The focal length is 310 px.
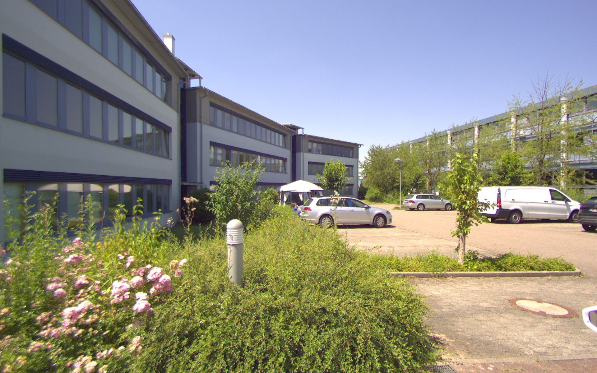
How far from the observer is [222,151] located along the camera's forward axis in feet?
91.1

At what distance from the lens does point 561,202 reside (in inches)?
634

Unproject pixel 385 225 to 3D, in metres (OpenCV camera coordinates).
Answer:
(4.04, 1.69, 14.64)

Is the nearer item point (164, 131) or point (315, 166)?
point (164, 131)

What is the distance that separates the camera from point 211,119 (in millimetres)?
26407

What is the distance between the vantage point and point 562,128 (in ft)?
78.9

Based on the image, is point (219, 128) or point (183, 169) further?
point (219, 128)

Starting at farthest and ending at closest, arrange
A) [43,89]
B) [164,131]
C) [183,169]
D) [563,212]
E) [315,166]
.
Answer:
[315,166], [183,169], [164,131], [563,212], [43,89]

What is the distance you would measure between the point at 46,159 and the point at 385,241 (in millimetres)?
10538

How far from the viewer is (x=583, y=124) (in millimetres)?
22922

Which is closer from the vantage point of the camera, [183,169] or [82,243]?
[82,243]

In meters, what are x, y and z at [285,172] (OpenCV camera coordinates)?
(-2.07, -2.07, 41.62)

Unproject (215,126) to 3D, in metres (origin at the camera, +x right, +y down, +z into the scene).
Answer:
(-7.35, -5.16, 26.40)

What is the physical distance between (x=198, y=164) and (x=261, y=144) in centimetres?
1167

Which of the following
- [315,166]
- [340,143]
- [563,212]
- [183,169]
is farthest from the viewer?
[340,143]

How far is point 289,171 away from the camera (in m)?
42.8

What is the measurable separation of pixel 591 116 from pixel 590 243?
25.6 meters

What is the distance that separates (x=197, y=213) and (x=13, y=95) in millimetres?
12140

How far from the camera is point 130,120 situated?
14691 mm

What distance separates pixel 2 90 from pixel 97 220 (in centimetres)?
532

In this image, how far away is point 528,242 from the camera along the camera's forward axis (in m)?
9.65

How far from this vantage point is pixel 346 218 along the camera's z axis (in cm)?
1436

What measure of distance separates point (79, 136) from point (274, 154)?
28.2 metres
